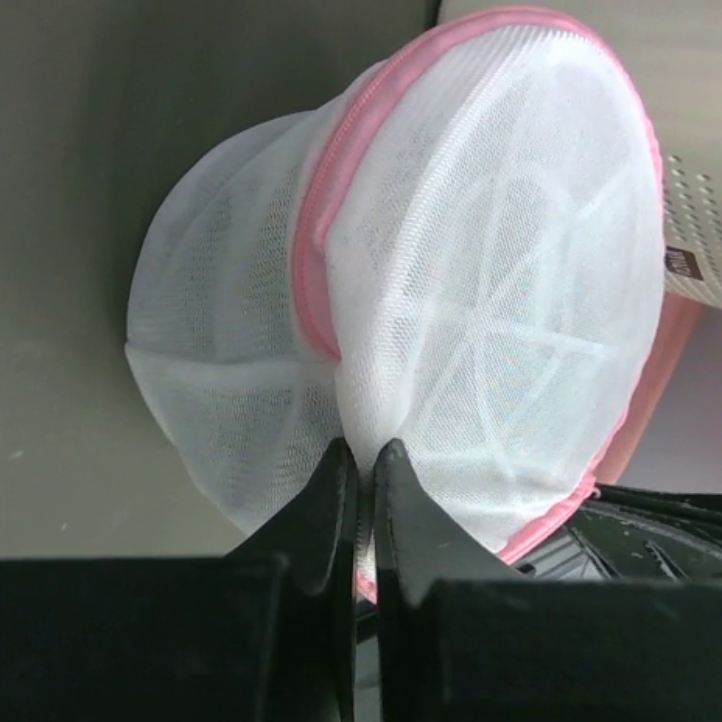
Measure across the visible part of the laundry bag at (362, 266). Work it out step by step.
True size ≈ 18.3 cm
Endpoints: (145, 242), (660, 300)
Apparent size = √((660 - 145)² + (300 - 242)²) = 518 px
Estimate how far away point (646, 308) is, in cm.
20.9
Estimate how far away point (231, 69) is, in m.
0.223
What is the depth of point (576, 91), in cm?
15.1
